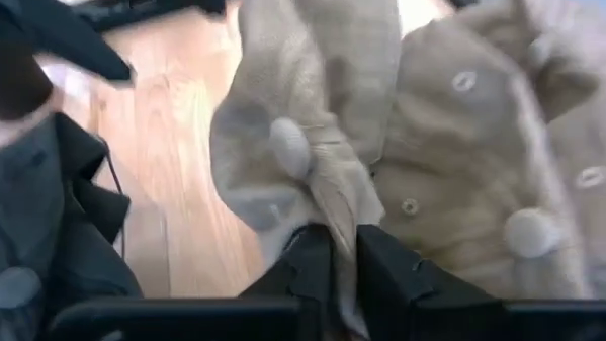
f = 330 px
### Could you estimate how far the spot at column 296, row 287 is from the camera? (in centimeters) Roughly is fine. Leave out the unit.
6

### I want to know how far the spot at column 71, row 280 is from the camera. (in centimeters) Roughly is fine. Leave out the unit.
17

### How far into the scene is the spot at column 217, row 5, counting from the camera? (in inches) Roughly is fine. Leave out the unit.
5

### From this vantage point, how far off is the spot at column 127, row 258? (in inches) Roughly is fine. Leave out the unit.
12

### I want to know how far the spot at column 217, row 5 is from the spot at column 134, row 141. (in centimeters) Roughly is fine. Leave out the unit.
30

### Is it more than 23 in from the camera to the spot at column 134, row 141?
No

